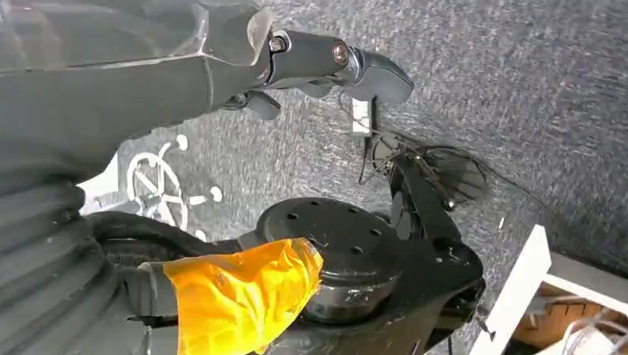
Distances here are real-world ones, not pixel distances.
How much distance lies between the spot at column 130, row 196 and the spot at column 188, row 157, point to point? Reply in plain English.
Measured point to point, the spot at column 130, row 196 and the spot at column 188, row 157 are 270 millimeters apart.
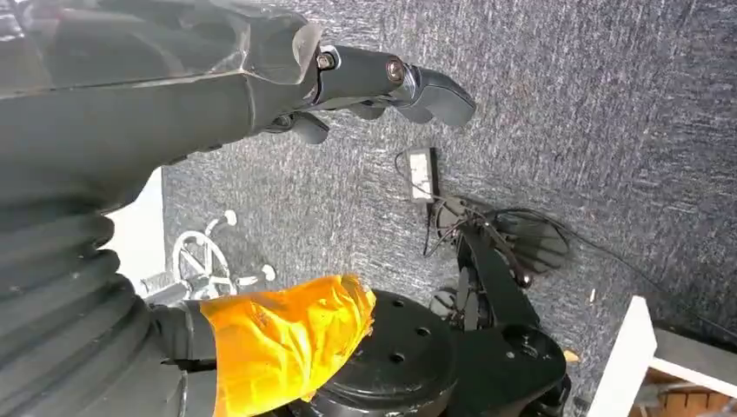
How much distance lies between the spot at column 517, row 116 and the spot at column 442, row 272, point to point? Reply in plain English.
Measured point to point, the spot at column 517, row 116 and the spot at column 442, row 272 are 331 millimeters apart.
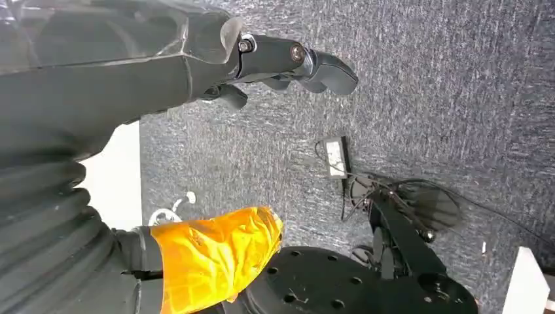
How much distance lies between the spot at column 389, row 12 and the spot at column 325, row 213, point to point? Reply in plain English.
Measured point to point, the spot at column 389, row 12 and the spot at column 325, row 213 are 508 millimeters apart.
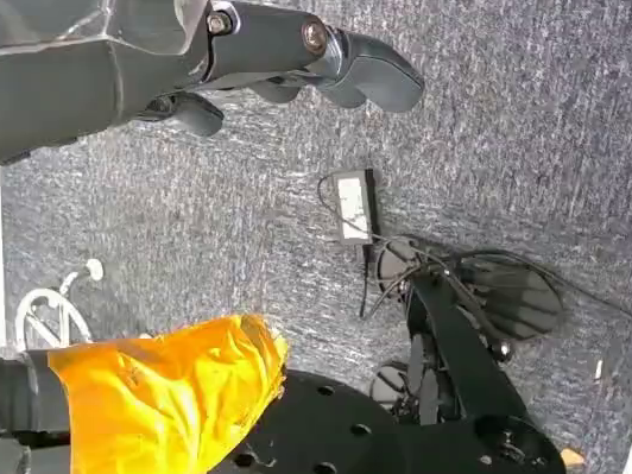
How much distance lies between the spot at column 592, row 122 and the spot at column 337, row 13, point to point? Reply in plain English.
Measured point to point, the spot at column 592, row 122 and the spot at column 337, row 13 are 353 millimeters apart.
